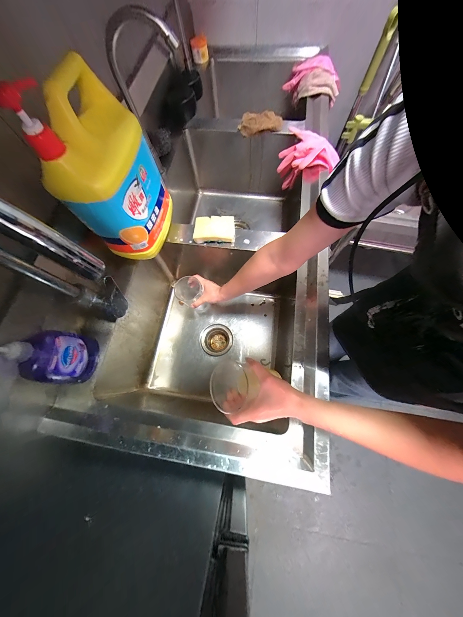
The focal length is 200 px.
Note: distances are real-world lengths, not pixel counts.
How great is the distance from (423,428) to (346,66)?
1610mm

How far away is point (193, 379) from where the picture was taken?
66.4 centimetres

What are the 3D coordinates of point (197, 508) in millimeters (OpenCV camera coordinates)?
(-53, 308, 310)

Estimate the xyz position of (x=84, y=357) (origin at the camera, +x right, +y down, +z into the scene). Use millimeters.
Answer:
(-303, 102, 415)

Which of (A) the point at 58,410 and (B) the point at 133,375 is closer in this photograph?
(A) the point at 58,410

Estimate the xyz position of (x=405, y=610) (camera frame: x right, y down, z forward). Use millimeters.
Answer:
(755, 1313, 874)

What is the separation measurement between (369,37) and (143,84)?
1152 millimetres

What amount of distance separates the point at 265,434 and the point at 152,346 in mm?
457

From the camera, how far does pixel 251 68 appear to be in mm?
914

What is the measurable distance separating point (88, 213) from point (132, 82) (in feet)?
1.630

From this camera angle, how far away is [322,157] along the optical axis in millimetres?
586

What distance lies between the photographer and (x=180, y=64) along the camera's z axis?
2.390 ft

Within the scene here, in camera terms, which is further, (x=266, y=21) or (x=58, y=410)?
(x=266, y=21)

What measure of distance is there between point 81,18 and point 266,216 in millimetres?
677

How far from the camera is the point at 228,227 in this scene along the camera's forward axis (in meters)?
0.533

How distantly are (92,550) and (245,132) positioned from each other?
3.300 ft

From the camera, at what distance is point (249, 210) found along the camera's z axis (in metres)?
0.891

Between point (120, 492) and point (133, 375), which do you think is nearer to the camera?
point (120, 492)

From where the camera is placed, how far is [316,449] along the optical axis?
0.362 m

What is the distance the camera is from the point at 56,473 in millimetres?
342

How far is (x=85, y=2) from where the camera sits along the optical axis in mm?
333

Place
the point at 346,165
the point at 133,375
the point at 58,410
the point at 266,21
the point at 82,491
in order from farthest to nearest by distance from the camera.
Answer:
1. the point at 266,21
2. the point at 133,375
3. the point at 58,410
4. the point at 82,491
5. the point at 346,165

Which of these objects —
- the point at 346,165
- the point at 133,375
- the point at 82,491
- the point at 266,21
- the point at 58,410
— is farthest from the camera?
the point at 266,21
